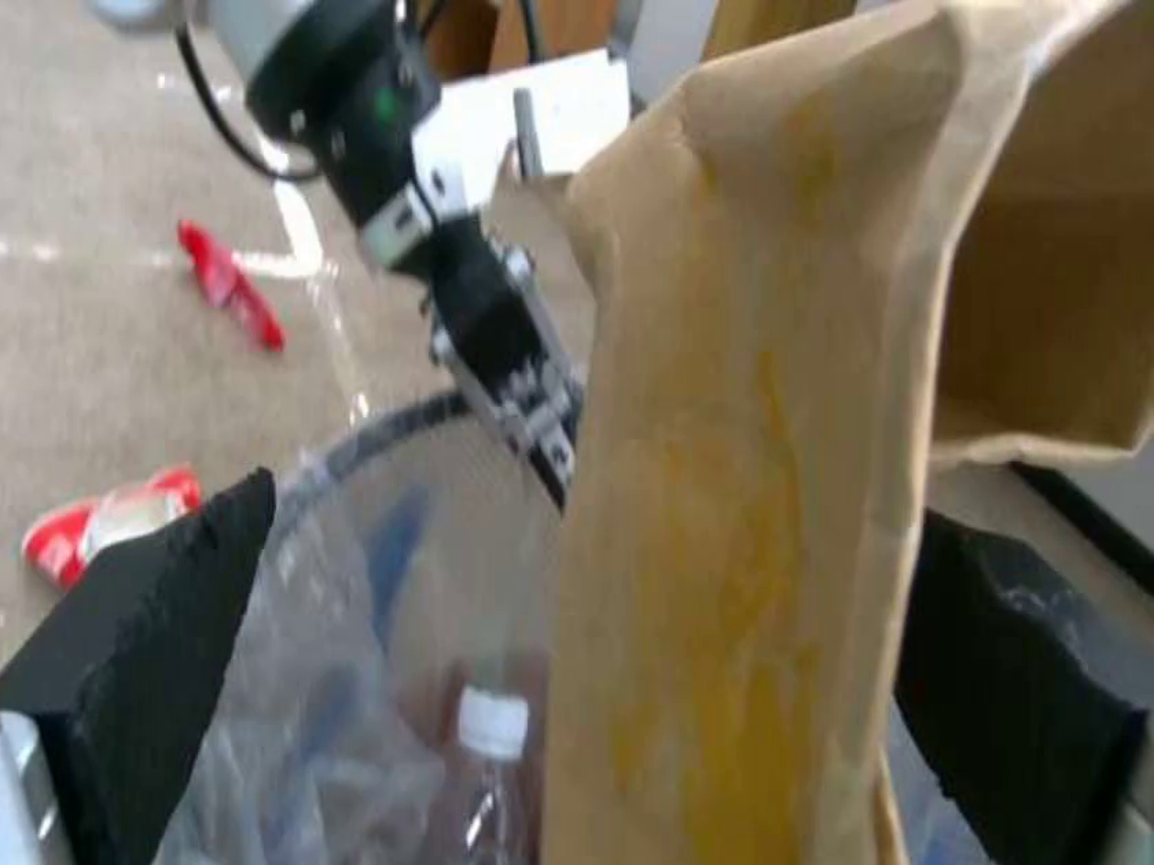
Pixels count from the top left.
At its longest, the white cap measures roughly 1.3 inches.
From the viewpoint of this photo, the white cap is 11.9 inches away.
